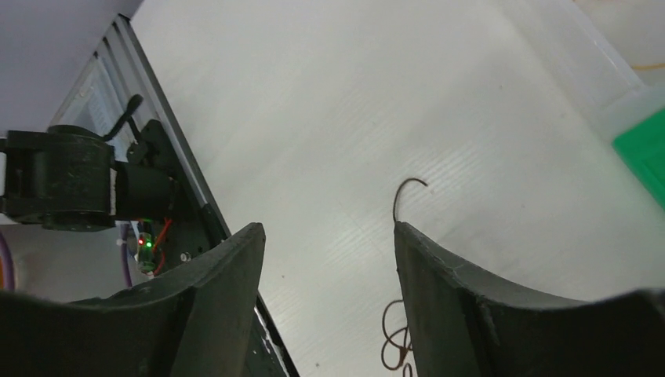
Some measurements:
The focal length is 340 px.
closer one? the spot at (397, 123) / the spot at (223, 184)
The spot at (397, 123) is in front.
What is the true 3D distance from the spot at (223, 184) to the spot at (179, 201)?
roughly 5.8cm
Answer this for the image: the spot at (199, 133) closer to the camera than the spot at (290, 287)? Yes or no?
no
